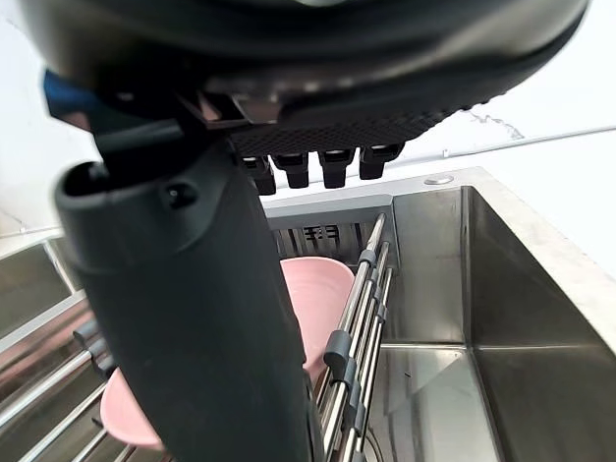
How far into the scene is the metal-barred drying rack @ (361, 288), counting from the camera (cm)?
20.5 centimetres.
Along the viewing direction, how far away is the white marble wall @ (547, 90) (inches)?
13.5 inches.
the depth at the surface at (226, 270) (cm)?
5.4 centimetres.
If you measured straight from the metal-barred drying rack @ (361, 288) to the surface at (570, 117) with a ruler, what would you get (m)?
0.359 metres.
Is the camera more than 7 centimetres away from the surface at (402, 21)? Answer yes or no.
No.
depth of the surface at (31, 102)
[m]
0.580 metres.
